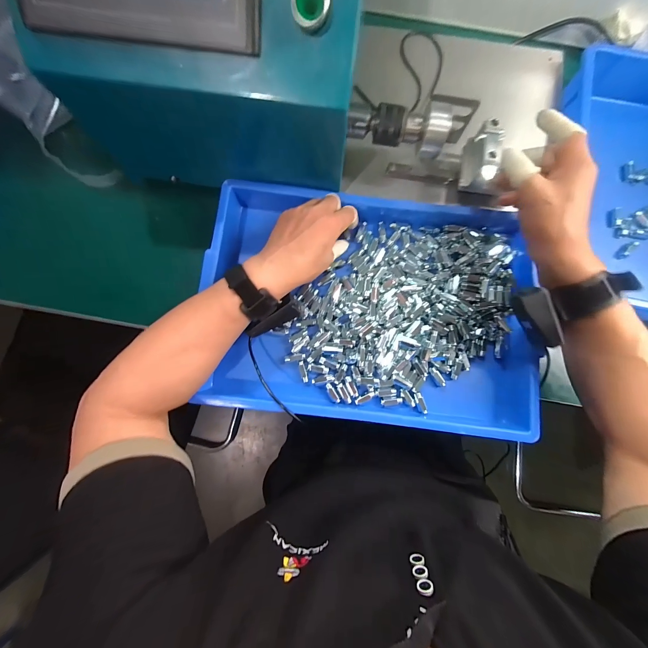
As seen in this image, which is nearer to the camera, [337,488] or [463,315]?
[337,488]

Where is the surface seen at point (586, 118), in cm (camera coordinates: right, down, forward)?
(34.9, -27.3, 37.7)

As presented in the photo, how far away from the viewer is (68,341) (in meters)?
0.550

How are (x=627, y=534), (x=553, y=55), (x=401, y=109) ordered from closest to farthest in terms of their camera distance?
1. (x=627, y=534)
2. (x=401, y=109)
3. (x=553, y=55)

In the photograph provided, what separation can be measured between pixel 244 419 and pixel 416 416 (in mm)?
887

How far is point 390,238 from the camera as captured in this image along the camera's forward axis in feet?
1.327

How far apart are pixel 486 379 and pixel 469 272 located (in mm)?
148

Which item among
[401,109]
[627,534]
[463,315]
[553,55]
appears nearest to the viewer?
[627,534]

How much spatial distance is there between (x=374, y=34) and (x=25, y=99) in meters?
0.529

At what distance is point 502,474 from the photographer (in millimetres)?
1105

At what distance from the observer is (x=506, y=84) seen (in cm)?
43.8

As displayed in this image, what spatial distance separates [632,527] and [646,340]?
16.9 centimetres

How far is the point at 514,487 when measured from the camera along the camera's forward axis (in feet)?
3.503

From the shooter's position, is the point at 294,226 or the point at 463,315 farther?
the point at 463,315

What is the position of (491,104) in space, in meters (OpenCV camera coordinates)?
(0.259, -0.339, 0.439)

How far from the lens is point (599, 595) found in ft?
0.806

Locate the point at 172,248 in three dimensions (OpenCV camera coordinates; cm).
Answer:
(-45.6, -22.7, 85.9)

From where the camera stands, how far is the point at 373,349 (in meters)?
0.368

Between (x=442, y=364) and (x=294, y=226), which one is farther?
(x=442, y=364)

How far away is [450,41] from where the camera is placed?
423 millimetres

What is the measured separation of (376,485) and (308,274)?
0.286m

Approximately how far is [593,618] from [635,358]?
0.219 m

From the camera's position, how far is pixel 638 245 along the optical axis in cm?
40.5
